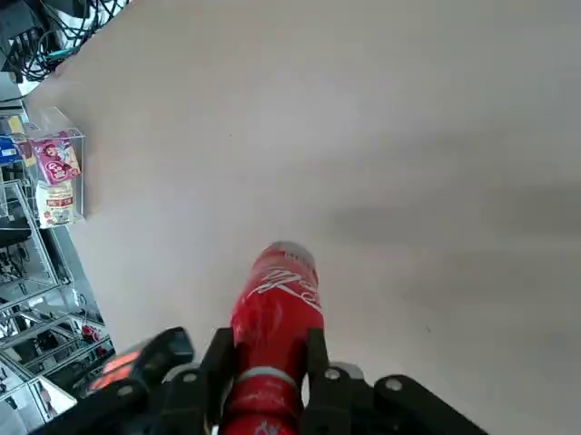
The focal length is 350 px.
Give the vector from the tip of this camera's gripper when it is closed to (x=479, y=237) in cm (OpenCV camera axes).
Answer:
(23.5, -3.2, 26.5)

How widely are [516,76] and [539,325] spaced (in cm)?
28.4

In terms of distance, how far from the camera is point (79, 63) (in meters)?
0.834

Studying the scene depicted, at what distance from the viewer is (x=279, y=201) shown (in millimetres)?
584

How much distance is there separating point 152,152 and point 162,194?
93 mm

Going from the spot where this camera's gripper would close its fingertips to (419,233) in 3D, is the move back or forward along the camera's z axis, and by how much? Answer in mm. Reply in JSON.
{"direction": "forward", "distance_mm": 306}

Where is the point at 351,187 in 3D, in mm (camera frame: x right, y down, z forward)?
(85, -45, 500)

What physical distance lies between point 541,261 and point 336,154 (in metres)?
0.279

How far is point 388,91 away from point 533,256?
25.5cm

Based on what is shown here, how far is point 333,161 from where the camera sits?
19.88 inches

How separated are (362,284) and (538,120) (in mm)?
308

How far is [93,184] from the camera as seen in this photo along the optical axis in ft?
3.194

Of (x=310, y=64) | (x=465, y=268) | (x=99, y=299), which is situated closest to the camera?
(x=465, y=268)

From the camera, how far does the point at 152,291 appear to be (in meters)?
0.951

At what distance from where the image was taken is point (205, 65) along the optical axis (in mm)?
594

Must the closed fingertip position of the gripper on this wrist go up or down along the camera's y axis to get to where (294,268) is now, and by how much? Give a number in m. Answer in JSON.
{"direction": "up", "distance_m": 0.026}

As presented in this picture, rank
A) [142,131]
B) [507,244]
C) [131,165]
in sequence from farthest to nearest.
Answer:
[131,165] → [142,131] → [507,244]

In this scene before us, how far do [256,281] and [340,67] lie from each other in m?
0.366

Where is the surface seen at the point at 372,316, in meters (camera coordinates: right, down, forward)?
(0.126, 0.152, 0.546)

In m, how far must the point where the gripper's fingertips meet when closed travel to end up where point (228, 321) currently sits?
0.653

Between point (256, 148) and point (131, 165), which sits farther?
point (131, 165)

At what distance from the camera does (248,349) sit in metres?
0.137

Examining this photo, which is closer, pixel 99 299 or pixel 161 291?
pixel 161 291

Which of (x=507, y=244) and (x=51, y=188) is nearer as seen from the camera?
(x=507, y=244)

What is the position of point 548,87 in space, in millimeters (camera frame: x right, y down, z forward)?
(253, -130, 343)

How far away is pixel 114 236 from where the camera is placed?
987 millimetres

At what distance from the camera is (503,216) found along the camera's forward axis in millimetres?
398
